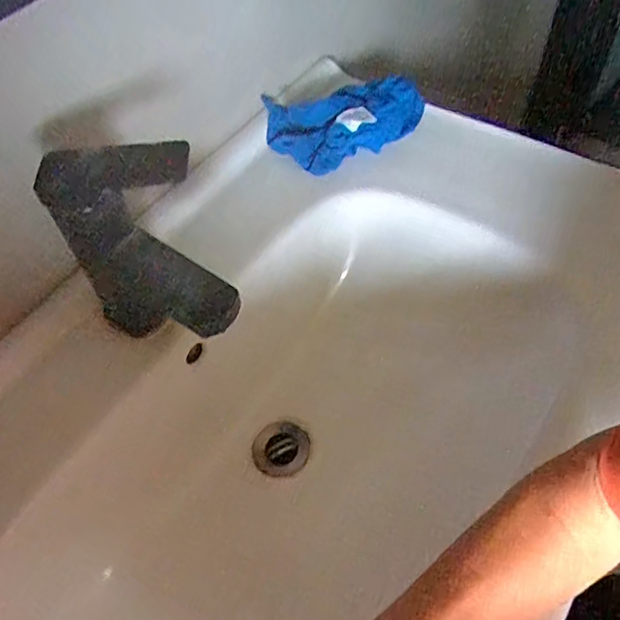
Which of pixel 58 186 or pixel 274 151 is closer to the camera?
pixel 58 186

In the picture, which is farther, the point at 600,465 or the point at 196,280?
the point at 196,280

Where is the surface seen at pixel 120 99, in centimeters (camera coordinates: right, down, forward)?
(-21.9, -24.3, 63.8)

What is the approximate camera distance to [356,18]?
614 millimetres

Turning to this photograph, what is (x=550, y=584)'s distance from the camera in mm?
302

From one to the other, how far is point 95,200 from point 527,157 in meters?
0.470

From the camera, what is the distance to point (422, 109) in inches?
25.71

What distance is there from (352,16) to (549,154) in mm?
272

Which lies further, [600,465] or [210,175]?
[210,175]

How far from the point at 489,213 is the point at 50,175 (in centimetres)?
46.4

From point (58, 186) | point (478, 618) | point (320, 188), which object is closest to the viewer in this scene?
point (478, 618)

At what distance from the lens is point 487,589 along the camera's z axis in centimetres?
29.6

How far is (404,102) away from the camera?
2.045 feet

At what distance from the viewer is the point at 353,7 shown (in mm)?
607

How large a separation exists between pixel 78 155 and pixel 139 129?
0.917ft

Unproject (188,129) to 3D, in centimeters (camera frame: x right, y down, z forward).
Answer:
(-14.1, -21.0, 64.5)

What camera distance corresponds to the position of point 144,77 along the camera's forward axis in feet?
2.061

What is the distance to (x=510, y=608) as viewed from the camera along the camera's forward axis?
0.299 m

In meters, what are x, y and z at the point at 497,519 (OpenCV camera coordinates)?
(0.107, 0.119, 0.315)

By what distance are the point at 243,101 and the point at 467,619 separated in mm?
546

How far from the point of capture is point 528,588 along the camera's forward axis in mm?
299

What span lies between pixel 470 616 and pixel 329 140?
0.476m

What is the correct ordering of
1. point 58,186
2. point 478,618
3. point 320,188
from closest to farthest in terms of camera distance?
point 478,618
point 58,186
point 320,188
